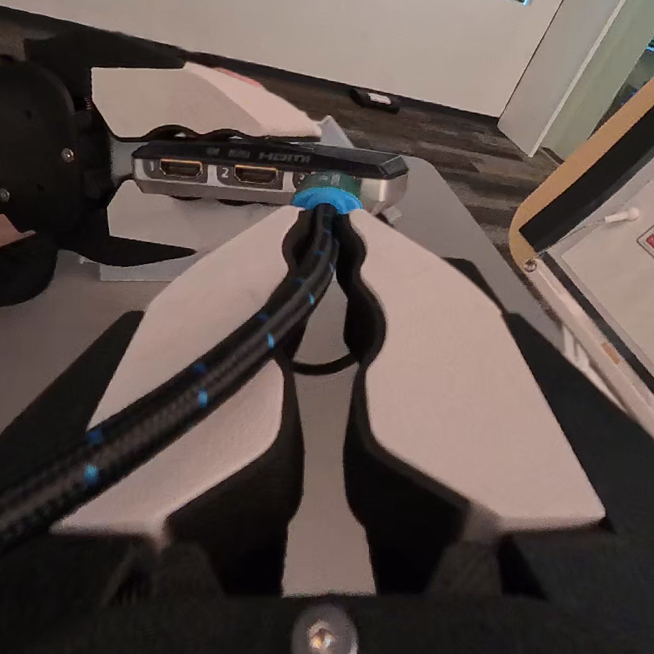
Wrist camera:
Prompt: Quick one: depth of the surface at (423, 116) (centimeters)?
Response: 329.4 cm

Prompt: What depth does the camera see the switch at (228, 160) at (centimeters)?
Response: 18.9 cm

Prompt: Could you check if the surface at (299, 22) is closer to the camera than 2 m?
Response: no

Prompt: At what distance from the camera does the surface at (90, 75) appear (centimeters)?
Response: 20.9 cm

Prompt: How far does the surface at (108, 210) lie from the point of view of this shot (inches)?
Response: 9.1 in

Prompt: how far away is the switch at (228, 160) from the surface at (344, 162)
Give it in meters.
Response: 0.042 m

